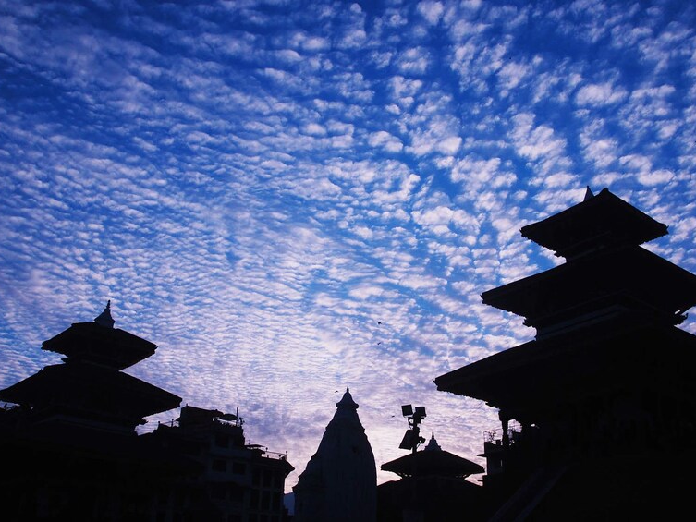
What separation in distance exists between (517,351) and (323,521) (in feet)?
27.8

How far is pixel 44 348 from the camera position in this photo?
3380cm

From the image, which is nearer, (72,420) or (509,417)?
(509,417)

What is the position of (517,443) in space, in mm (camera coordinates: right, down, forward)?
(5838, 6283, 20631)

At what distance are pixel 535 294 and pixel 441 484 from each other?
29.7 metres

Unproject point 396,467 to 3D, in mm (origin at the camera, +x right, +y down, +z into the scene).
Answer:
(3821, 16285, 47738)

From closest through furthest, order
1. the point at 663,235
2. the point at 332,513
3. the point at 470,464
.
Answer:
the point at 332,513 < the point at 663,235 < the point at 470,464

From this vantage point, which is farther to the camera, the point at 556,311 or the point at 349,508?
the point at 556,311

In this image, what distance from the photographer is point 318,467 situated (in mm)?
15401

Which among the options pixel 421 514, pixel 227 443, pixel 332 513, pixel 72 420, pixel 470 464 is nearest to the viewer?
pixel 332 513

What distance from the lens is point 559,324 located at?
69.5ft

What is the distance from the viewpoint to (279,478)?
6190 centimetres

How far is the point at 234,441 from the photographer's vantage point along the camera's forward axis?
59.6m

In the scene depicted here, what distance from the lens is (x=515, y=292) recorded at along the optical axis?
22.2 metres

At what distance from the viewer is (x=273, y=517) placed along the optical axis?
59795 millimetres

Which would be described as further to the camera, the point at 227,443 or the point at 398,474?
the point at 227,443

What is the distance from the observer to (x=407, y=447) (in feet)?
98.2

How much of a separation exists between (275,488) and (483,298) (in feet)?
150

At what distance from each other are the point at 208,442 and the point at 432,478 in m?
21.9

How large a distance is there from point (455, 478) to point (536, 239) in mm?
29784

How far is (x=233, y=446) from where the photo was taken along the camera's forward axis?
5921 centimetres

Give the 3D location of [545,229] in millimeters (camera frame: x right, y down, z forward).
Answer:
(7723, -1222, 23289)

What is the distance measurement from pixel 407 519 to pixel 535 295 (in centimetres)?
909
